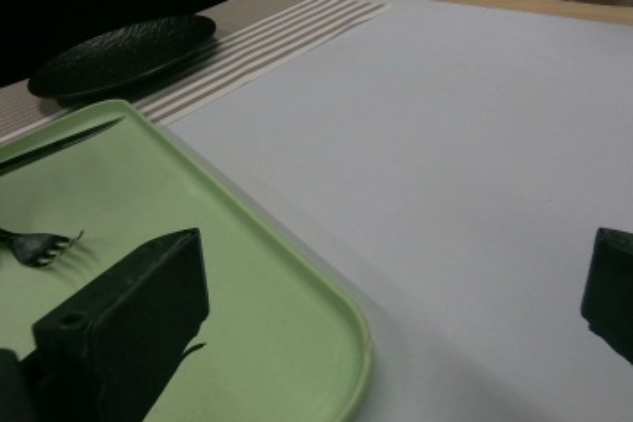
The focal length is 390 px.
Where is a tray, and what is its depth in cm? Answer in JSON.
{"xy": [279, 373], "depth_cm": 15.4}
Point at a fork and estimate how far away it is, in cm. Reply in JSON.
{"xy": [36, 248], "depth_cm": 22.8}
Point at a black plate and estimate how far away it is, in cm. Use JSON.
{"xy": [131, 54], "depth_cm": 46.7}
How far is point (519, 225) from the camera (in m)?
0.19
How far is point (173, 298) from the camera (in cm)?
7.5
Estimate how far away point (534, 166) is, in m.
0.22
